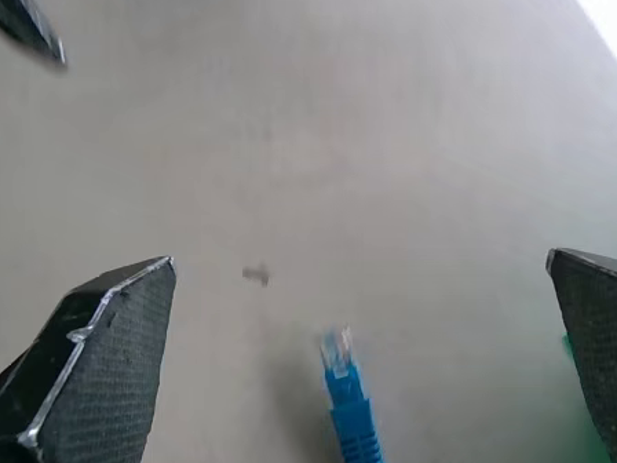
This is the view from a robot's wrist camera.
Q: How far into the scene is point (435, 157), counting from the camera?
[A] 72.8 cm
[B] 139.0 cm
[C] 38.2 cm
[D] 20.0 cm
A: D
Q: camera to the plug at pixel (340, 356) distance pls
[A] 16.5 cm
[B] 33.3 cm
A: A
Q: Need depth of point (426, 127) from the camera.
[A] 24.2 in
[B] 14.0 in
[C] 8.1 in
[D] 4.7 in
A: C
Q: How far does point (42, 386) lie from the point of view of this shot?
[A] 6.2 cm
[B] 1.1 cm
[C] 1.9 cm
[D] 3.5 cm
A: A
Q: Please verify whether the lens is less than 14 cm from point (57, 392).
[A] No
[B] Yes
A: B
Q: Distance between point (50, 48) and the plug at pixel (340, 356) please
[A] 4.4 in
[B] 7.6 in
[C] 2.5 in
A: A
